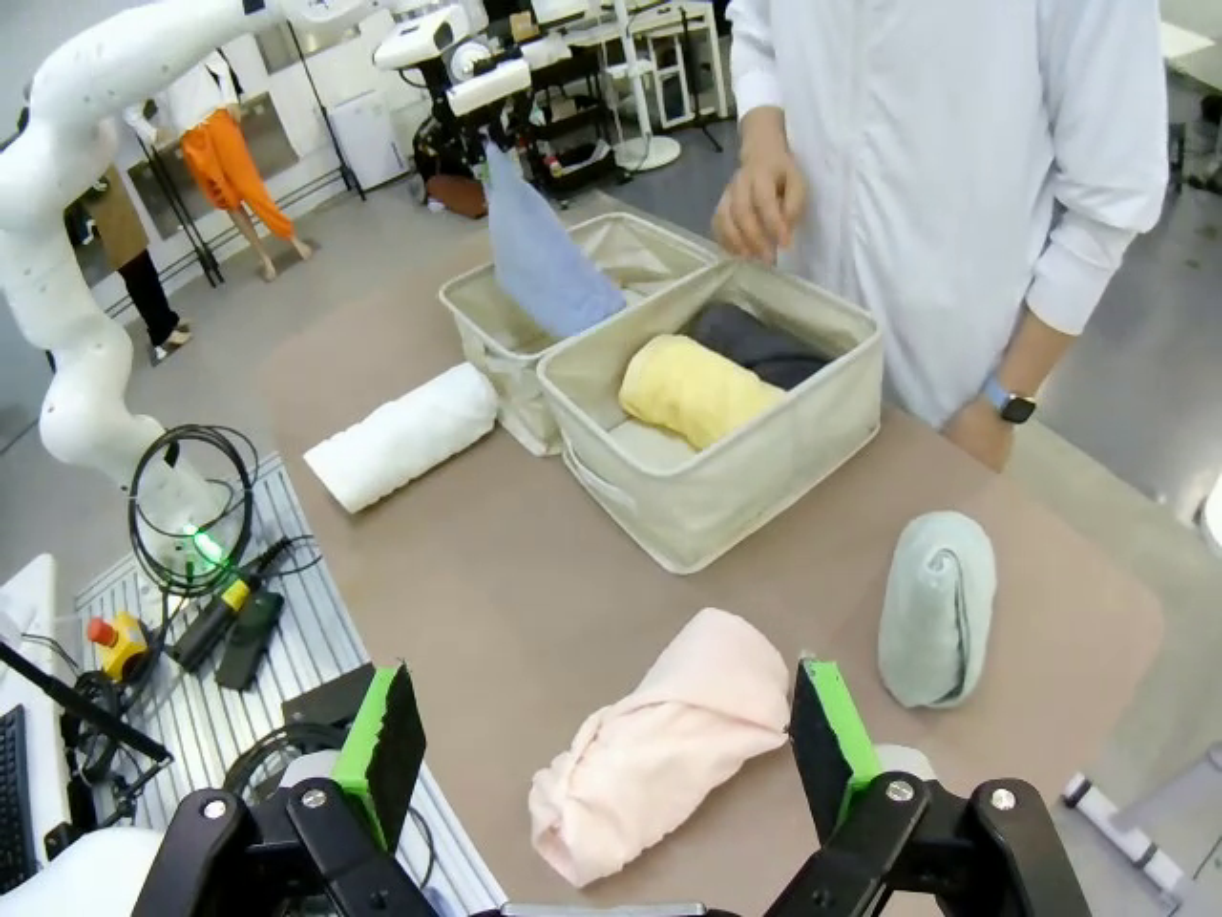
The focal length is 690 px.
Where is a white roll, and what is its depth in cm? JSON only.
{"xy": [422, 428], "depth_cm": 74.6}
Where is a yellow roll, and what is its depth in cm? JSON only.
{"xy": [680, 386], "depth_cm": 68.5}
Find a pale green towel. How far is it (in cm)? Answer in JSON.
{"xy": [944, 568], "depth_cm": 36.2}
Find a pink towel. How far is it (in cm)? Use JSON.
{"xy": [707, 711], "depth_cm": 45.8}
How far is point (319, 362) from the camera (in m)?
1.01
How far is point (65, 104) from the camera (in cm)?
48.0
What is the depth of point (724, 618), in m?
0.51
